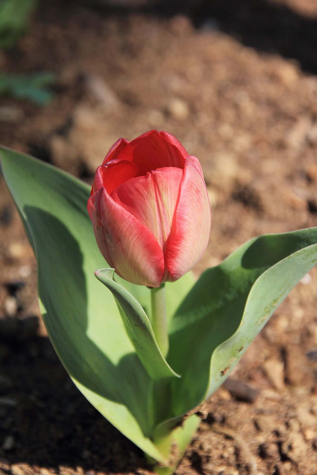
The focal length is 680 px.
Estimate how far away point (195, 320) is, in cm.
32.4
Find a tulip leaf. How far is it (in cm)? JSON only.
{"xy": [137, 328], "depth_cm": 27.5}
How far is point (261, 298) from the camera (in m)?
0.277
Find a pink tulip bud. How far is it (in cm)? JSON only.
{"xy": [150, 208], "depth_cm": 25.7}
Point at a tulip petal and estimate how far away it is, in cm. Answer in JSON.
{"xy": [189, 223], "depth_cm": 26.2}
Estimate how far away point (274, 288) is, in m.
0.280
